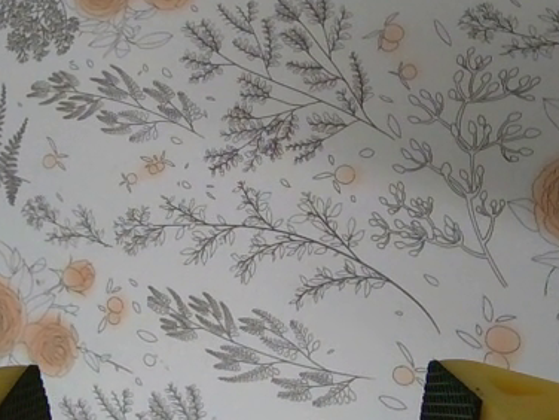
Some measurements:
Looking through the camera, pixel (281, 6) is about 284 mm away.
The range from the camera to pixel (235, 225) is 279 mm.
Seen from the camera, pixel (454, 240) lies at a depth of 255 mm.
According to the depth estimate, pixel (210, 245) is 281 mm from the camera.
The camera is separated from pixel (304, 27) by 281 mm.
